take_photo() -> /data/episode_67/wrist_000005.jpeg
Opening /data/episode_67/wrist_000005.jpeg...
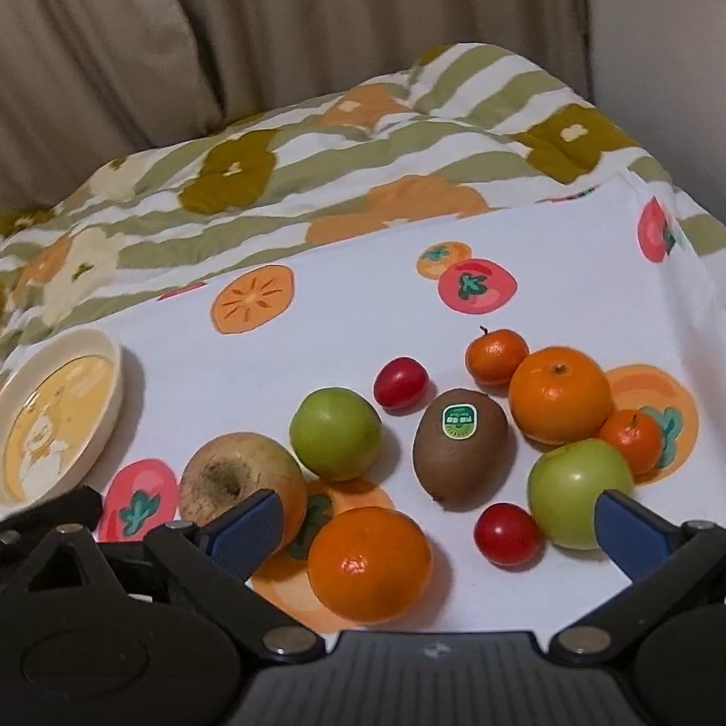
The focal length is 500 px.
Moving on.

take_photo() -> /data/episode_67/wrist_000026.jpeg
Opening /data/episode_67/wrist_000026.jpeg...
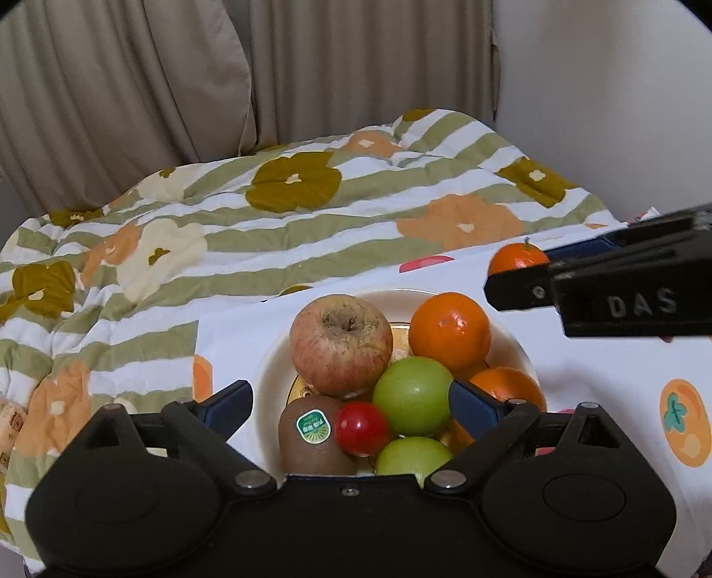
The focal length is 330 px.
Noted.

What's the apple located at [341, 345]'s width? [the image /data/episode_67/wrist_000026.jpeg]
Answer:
I'd estimate 66 millimeters.
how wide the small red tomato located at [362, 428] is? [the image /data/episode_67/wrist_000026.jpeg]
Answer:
Maybe 30 millimeters.
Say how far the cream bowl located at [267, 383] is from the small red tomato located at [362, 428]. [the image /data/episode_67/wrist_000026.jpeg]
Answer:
Estimated: 85 millimeters.
